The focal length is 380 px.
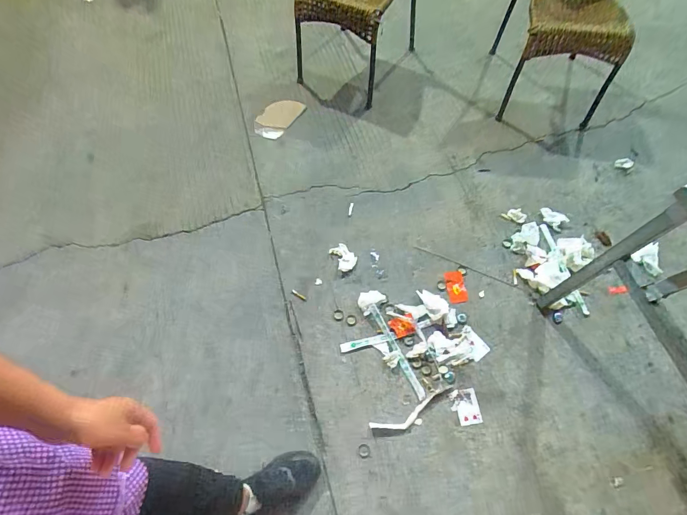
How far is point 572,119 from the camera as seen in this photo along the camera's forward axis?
5.027 feet

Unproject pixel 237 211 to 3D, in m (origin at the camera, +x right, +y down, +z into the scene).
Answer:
(-0.355, -0.155, 1.287)

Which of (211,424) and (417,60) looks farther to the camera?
(417,60)

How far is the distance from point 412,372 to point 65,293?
3.521 feet

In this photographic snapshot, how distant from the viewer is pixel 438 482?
949 millimetres

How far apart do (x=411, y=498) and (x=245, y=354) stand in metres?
0.56

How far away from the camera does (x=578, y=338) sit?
1.10 meters

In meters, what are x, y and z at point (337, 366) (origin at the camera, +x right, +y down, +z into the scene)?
(-0.017, 0.305, 1.069)

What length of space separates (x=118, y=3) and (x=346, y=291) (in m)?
1.83

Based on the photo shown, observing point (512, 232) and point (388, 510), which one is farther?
point (512, 232)

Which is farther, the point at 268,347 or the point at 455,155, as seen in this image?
the point at 455,155

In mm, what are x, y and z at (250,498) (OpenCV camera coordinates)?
(-198, 513, 816)

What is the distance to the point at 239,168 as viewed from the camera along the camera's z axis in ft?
4.62

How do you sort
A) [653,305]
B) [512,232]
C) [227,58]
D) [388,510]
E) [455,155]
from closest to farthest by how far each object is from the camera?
[653,305]
[388,510]
[512,232]
[455,155]
[227,58]

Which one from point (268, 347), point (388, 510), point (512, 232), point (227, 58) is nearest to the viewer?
point (388, 510)

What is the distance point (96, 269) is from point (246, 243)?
482 mm

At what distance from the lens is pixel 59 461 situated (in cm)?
44.5

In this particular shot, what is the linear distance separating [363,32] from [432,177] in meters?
0.52

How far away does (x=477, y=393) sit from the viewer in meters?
1.04

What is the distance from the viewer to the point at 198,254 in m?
1.25

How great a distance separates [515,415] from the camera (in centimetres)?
101.3

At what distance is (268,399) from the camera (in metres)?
1.02

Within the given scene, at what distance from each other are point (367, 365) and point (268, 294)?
363 mm
